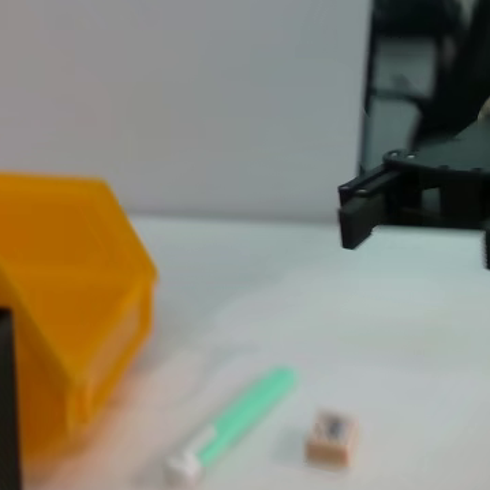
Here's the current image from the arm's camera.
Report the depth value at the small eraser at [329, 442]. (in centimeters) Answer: 42.7
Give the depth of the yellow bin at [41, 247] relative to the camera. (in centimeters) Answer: 51.5
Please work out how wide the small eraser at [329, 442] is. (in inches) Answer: 0.9
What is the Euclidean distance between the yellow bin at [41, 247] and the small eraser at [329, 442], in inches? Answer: 8.3
